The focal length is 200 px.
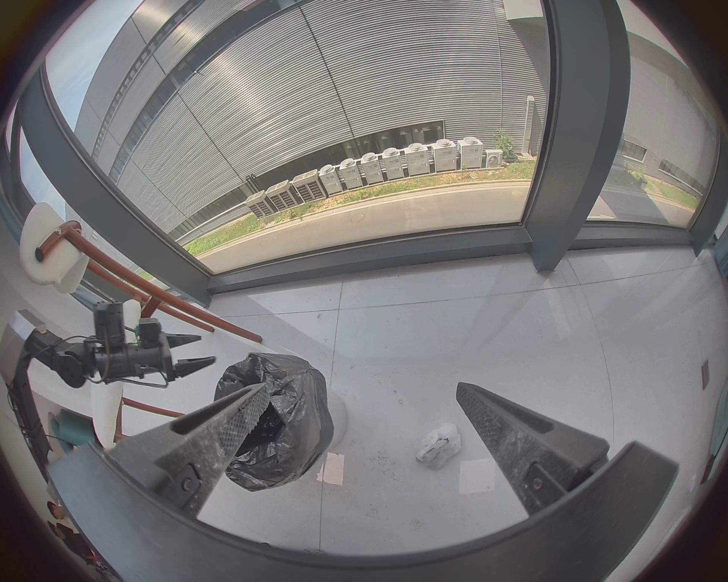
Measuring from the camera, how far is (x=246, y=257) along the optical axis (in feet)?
2.572

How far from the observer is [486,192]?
0.467 metres

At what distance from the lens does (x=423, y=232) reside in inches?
24.21

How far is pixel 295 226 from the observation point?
2.082 ft

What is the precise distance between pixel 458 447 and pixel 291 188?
0.789 metres

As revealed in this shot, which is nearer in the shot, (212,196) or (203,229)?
(212,196)

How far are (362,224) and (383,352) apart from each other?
398 millimetres

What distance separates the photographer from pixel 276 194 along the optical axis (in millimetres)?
525

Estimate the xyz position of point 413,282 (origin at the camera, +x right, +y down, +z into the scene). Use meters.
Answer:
(0.157, -0.030, 0.608)

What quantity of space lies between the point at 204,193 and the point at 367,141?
54.7cm

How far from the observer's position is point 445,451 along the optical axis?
0.335 metres

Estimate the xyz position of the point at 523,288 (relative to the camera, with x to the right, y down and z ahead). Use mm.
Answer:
(475, -11, 486)

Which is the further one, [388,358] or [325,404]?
[388,358]

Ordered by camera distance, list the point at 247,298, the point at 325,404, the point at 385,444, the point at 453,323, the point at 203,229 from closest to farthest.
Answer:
the point at 325,404 → the point at 385,444 → the point at 453,323 → the point at 203,229 → the point at 247,298

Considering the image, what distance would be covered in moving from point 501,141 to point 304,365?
676 mm

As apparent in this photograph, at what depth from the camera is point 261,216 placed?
59.6 centimetres

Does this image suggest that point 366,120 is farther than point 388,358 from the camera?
No

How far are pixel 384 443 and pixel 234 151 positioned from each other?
0.841 m

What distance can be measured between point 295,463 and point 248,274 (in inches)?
30.16

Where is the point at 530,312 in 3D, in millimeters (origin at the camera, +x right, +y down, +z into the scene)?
(468, 58, 448)

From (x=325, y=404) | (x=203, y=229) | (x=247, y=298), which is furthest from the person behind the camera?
(x=247, y=298)

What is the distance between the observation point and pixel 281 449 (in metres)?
0.242

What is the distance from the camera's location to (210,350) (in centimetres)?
72.8
